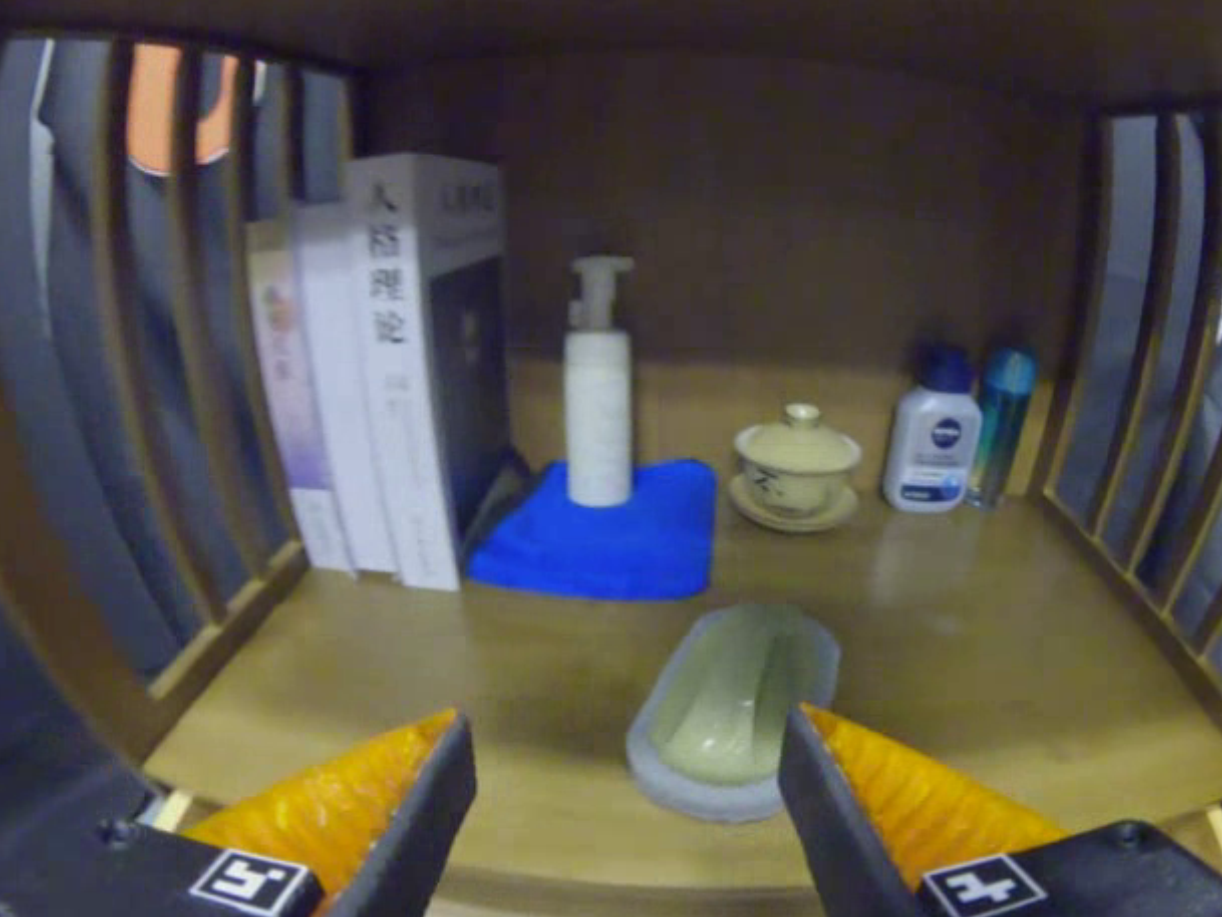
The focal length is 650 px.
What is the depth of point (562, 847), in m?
0.192
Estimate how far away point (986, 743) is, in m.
0.229
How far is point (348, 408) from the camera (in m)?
0.304
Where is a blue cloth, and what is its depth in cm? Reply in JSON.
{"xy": [631, 552], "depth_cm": 36.1}
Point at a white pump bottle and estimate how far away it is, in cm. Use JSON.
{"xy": [594, 346], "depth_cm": 38.4}
